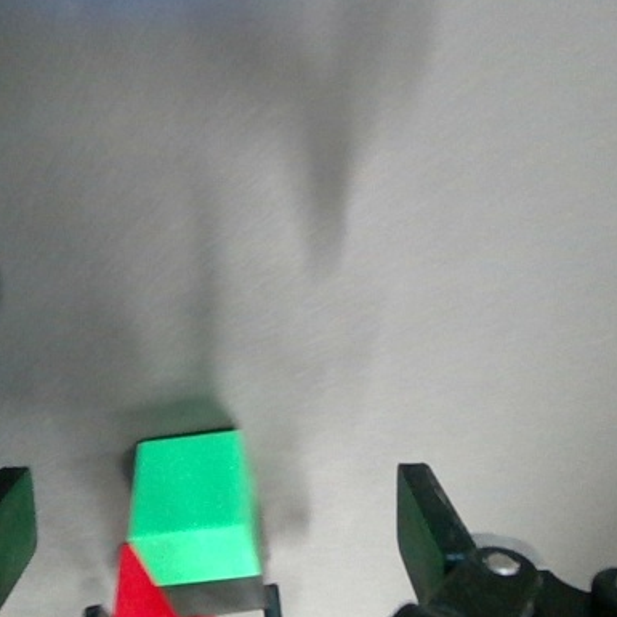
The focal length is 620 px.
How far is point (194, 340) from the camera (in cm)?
18.8
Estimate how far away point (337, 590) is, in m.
0.300
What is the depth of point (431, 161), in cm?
15.4
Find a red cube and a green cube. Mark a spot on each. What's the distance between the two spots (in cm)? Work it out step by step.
Red cube: at (159, 609), depth ~ 22.6 cm
Green cube: at (196, 507), depth ~ 18.8 cm
Offset in the image plane ~ 5.5 cm
Depth offset = 22.6 - 18.8 = 3.8 cm
Straight-line distance = sqrt(offset in the image plane**2 + depth offset**2) = sqrt(5.5**2 + 3.8**2) = 6.7 cm
